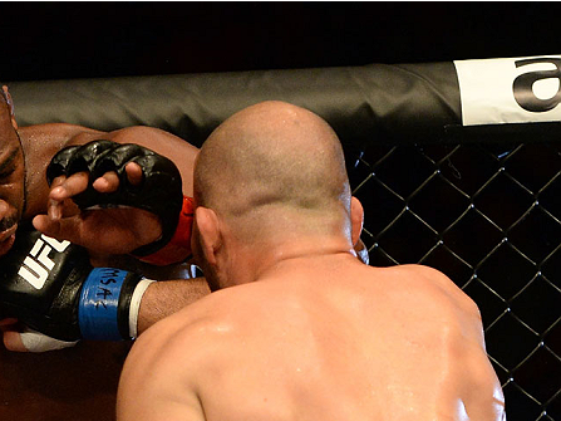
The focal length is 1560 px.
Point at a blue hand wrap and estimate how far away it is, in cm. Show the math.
Location: (102, 306)
Edge pixels: (98, 339), (107, 269)
Size in pixels = √((107 - 98)² + (339 - 269)²) = 71 px
Real size ≈ 8.3 cm
Depth = focal length · real size / size in pixels = 1560 · 8.3 / 71 = 182.4 cm
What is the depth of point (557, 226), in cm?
238.3
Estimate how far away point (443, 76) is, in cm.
206.3
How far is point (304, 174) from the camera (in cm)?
161.1
